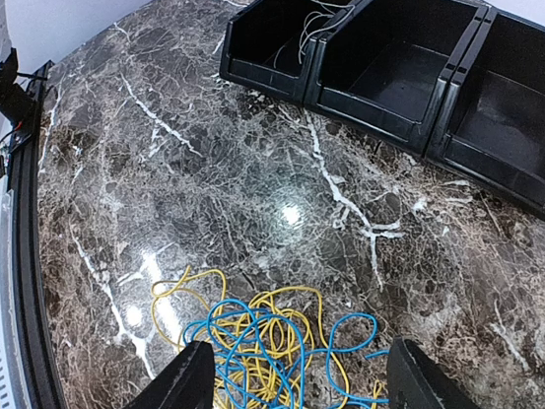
Prompt: What horizontal direction, left or right, takes the marble to the small glare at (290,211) in this picture?
Response: right

Prompt: For the gripper to line itself up with the black three-compartment tray at (484,93), does it need to move left or right?
Response: right

Prompt: To get to the black three-compartment tray at (484,93), does the small glare need to travel up or down in the frame?
Response: up

Prompt: To drag the marble across to the black three-compartment tray at (484,93), does it go up or down in the image?
Response: up

